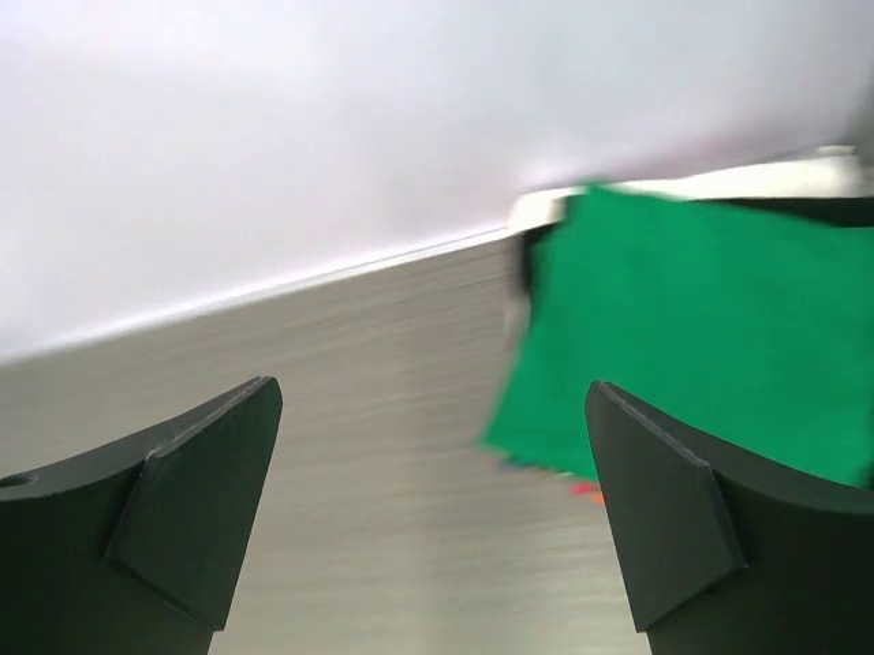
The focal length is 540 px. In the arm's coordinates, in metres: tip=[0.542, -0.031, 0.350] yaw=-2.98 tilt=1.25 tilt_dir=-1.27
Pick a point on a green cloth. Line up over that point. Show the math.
Green cloth: at (729, 314)
Spot straight below the gripper: (565, 465)
Error right in the image ≈ 0.113 m
Error up in the image ≈ 0.095 m
Image right, in the arm's axes = (cos(yaw), sin(yaw)) = (cos(-2.98), sin(-2.98)) = (-0.987, -0.161)
Image up, in the arm's axes = (-sin(yaw), cos(yaw)) = (0.161, -0.987)
Move = error right × image right + error up × image up = 0.113 × (-0.987, -0.161) + 0.095 × (0.161, -0.987) = (-0.096, -0.112) m
New position = tip + move = (0.542, -0.031) + (-0.096, -0.112) = (0.446, -0.143) m
Length of the move = √((-0.096)² + (-0.112)²) = 0.148 m
Already lined up (within 0.02 m)? 0.148 ≥ 0.02, so no
